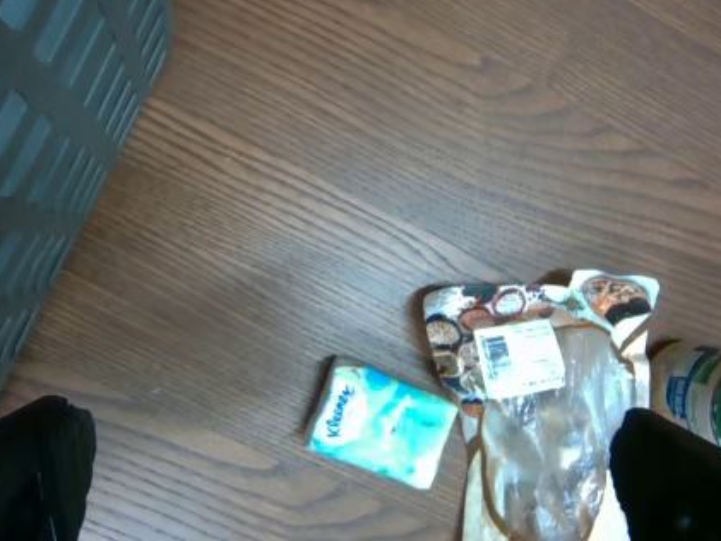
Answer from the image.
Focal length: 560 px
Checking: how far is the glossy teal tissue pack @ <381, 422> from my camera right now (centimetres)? Maybe 30.9 cm.
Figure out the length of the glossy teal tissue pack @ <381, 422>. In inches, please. 2.9 in, roughly.
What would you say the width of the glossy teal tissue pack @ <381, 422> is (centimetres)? That'd be about 5.1 cm.
